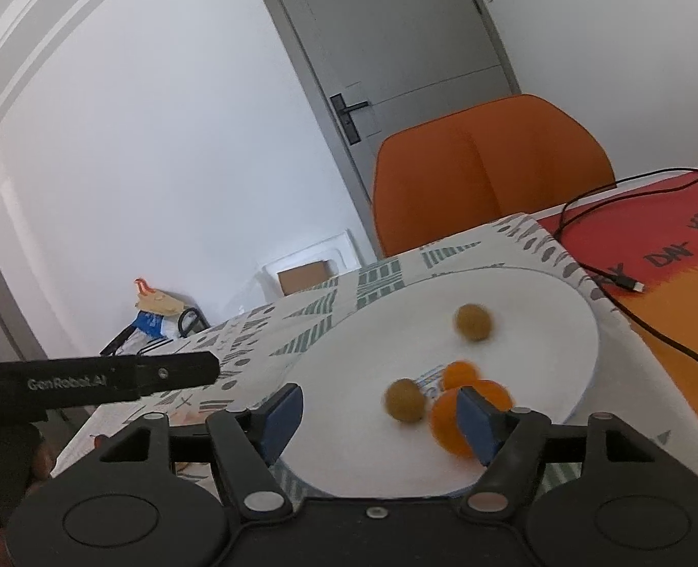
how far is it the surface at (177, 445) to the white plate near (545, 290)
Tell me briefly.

From the surface at (177, 445) to the white plate near (545, 290) it is 224 millimeters.

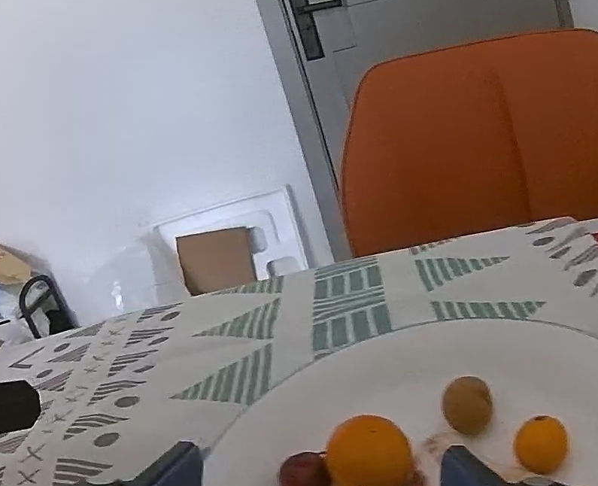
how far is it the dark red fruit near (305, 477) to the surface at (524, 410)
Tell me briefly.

From the dark red fruit near (305, 477) to the surface at (524, 410) it is 107 millimeters.

